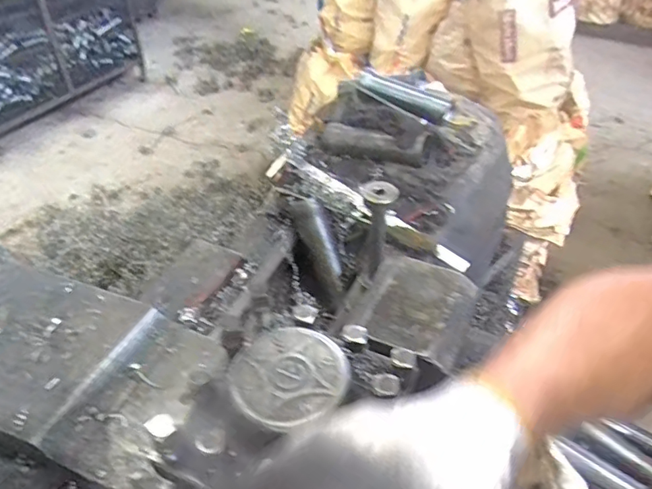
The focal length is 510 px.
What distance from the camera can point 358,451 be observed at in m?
0.19

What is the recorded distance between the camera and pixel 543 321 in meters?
0.30

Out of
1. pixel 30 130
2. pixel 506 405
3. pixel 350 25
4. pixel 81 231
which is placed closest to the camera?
pixel 506 405

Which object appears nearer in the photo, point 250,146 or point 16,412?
point 16,412

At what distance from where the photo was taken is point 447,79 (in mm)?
2038

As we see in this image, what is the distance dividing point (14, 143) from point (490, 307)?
2.35 meters

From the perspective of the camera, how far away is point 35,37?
239.8 centimetres

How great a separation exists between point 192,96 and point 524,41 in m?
1.78

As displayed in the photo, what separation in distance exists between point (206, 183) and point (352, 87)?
4.491ft

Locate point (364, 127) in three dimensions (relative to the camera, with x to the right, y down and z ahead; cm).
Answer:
(6.8, -20.5, 89.0)

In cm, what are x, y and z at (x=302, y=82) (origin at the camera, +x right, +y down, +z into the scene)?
(-10.1, -71.8, 224.9)

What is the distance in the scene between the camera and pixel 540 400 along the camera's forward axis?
0.24m

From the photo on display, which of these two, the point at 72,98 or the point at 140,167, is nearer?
the point at 140,167

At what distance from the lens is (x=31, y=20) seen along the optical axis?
2.39m

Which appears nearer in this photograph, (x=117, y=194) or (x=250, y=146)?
(x=117, y=194)

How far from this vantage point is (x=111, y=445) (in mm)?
503

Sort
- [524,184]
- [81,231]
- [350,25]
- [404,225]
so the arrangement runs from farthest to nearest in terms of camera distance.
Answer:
[350,25]
[81,231]
[524,184]
[404,225]

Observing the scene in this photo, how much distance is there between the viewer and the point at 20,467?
1.696 feet

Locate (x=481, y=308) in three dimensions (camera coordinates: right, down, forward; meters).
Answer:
(0.337, 0.138, 1.092)

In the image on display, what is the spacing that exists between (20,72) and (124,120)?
1.587ft

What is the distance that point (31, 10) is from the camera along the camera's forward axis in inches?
93.09

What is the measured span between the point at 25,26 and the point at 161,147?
2.778 ft

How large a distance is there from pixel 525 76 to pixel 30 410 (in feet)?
5.88
